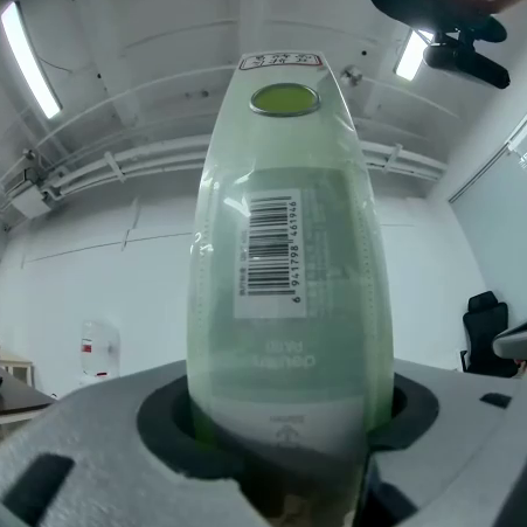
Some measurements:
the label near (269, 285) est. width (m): 0.026
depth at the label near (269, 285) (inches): 2.6
